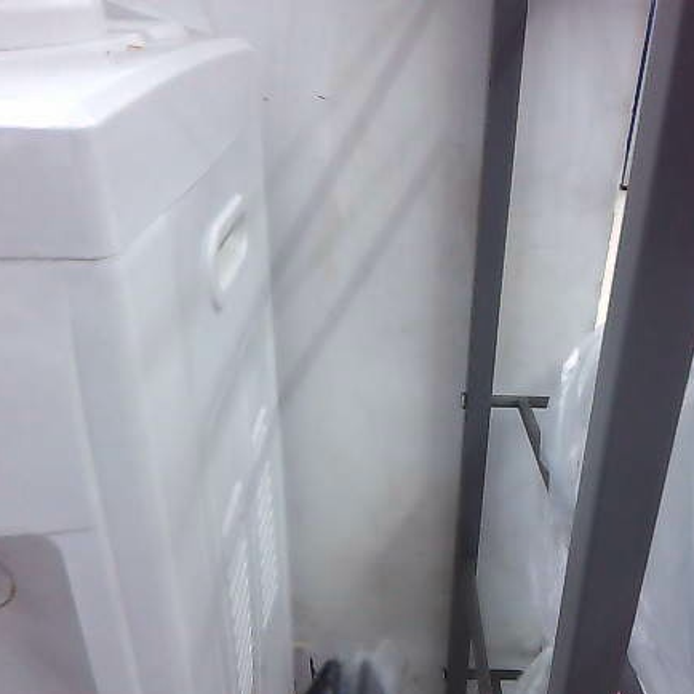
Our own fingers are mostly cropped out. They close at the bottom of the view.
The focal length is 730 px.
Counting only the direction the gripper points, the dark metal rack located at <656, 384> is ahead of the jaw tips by 10.6 cm.
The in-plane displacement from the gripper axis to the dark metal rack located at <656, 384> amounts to 7.3 cm right and 2.1 cm down.
